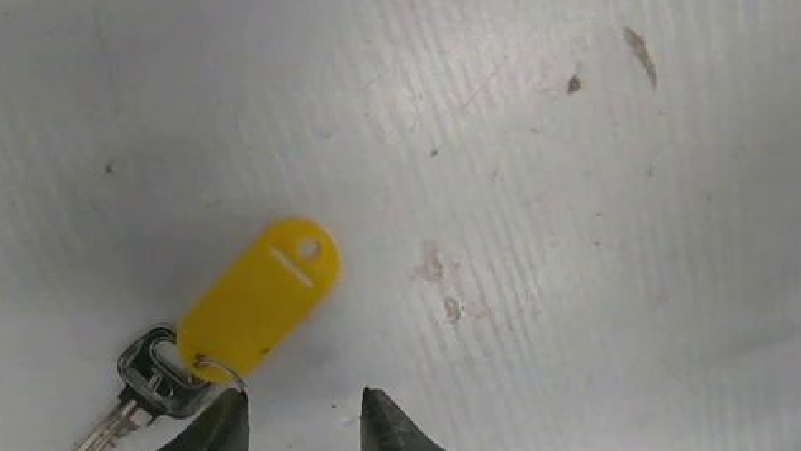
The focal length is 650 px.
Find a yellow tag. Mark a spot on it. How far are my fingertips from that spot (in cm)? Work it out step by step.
Where the fingertips would meet: at (306, 400), depth ≈ 14.9 cm
Yellow tag: at (270, 289), depth ≈ 16.1 cm
Forward = object depth - fingertip depth = 16.1 - 14.9 = 1.2 cm
Right of the fingertips ≈ -0.9 cm
Down from the fingertips ≈ -2.6 cm
Total distance = sqrt(forward^2 + right^2 + down^2) = sqrt(1.2^2 + (-0.9)^2 + (-2.6)^2) = 3.0 cm
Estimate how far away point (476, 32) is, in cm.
14.6
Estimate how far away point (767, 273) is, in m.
0.168
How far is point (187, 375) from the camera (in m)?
0.170
